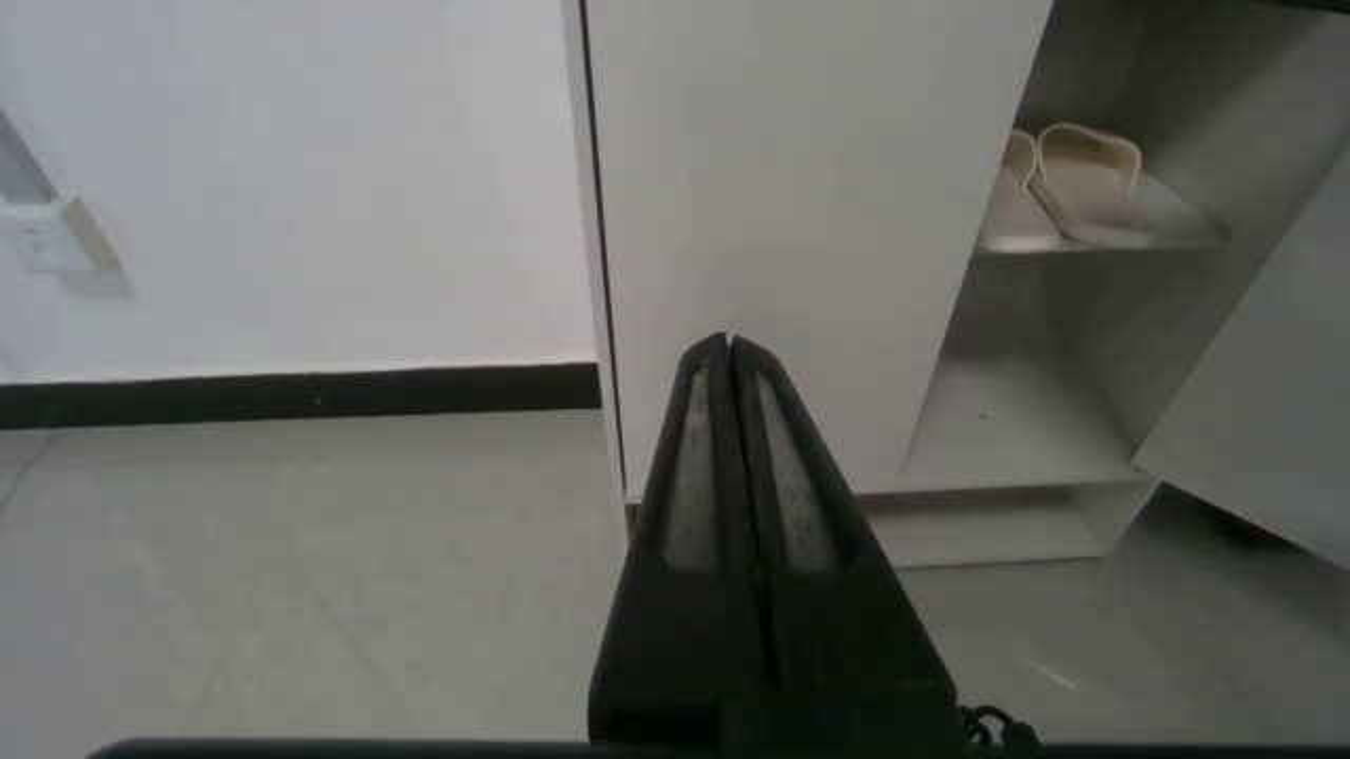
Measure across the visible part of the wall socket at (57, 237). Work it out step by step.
True size ≈ 7.7 cm
Opposite edges: (52, 200), (62, 273)
Size in pixels = √((62 − 52)² + (273 − 200)²) = 74 px
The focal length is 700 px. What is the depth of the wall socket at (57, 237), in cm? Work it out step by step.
Distance = focal length × true size ÷ size in pixels = 700 × 7.7 ÷ 74 = 72.8 cm
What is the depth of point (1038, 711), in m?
0.62
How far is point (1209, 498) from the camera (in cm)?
59.9
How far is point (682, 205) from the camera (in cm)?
41.9
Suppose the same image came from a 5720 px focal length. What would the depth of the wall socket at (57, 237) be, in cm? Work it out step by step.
Distance = focal length × true size ÷ size in pixels = 5720 × 7.7 ÷ 74 = 595.2 cm
